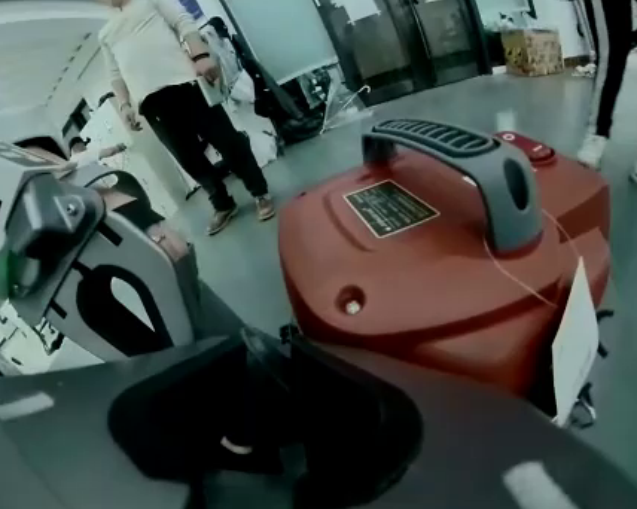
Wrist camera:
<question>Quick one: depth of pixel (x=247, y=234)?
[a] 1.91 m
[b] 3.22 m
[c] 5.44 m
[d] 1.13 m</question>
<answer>[d] 1.13 m</answer>
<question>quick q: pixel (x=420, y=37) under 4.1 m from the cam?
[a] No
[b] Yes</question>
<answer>[b] Yes</answer>
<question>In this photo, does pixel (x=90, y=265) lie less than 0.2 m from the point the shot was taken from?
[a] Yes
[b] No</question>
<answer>[a] Yes</answer>
